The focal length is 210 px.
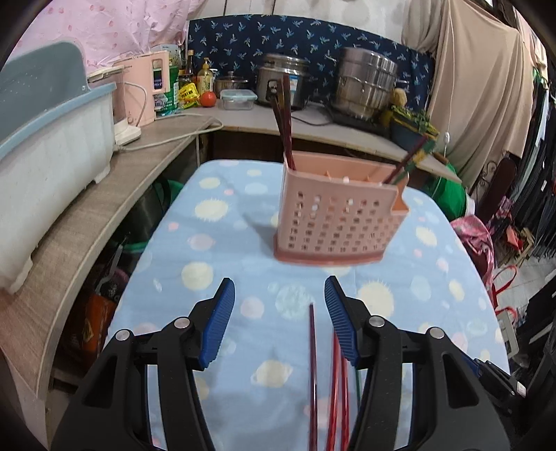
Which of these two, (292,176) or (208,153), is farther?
(208,153)

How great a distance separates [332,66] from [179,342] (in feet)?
4.299

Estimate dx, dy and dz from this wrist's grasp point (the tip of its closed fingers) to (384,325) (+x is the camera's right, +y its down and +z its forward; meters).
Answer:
(0.043, 0.006, -0.058)

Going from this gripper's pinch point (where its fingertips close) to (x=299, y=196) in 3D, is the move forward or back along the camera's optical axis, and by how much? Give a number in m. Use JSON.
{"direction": "forward", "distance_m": 0.110}

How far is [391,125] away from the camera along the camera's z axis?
0.781 m

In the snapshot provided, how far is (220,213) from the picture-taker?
37.6cm

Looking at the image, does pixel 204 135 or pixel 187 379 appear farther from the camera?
pixel 204 135

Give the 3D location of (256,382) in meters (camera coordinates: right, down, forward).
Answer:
(-0.024, 0.172, 0.186)

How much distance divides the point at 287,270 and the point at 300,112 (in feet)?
2.663

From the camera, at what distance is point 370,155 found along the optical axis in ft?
2.550

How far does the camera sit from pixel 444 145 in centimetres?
79.5

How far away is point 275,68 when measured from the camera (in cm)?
74.2

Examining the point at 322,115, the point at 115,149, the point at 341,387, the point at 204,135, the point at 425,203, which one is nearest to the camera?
the point at 341,387

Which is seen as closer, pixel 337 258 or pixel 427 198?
pixel 337 258

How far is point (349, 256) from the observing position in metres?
0.312

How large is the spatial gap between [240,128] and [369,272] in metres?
0.572

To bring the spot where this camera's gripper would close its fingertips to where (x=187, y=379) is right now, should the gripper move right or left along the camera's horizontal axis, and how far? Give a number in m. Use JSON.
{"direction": "left", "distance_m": 0.028}

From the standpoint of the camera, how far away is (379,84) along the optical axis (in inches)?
26.49

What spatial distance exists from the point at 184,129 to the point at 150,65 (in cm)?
27.6

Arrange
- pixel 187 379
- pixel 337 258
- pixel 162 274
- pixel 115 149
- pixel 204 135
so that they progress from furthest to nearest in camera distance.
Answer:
pixel 204 135
pixel 115 149
pixel 337 258
pixel 162 274
pixel 187 379

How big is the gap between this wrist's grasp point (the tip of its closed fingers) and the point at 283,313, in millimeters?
146

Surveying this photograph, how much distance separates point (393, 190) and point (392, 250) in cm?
16.9

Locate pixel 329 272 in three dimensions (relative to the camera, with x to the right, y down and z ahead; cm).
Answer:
(7.6, 7.0, 30.7)

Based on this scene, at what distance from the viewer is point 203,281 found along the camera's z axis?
0.272m

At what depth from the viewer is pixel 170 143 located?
17.24 inches

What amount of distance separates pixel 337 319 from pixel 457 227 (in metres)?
1.156

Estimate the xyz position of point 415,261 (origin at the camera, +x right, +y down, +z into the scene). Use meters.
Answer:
(0.254, 0.068, 0.336)
